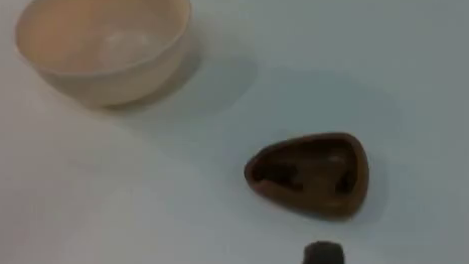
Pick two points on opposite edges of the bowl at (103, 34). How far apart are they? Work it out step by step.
Physical size ≈ 14.1 cm
Opposite edges: (15, 38), (184, 38)
Apparent size = 184 - 15 = 169 px
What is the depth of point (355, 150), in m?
0.475
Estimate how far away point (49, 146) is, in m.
0.519
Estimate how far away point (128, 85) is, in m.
0.495
